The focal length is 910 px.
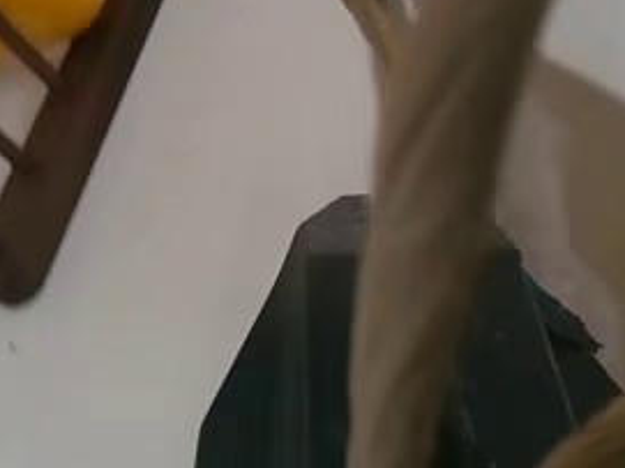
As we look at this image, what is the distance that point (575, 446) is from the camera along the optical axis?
0.070 meters

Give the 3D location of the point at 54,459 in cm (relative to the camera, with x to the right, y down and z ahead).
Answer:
(-8.5, 7.5, 30.9)

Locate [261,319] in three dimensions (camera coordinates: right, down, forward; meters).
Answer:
(-0.005, 0.008, 0.082)

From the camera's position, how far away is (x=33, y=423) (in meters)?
0.319

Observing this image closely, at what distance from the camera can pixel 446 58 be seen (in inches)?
2.79

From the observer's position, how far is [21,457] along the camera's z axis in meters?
0.314

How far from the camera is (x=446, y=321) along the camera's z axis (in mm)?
79

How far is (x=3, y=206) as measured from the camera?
0.347 metres

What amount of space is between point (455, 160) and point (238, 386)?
0.026 metres

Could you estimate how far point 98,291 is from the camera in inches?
13.19

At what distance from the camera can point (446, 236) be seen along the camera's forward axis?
3.32 inches

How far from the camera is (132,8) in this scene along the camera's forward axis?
380mm

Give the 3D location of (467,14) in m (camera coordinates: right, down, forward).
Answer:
(0.012, -0.017, 0.069)
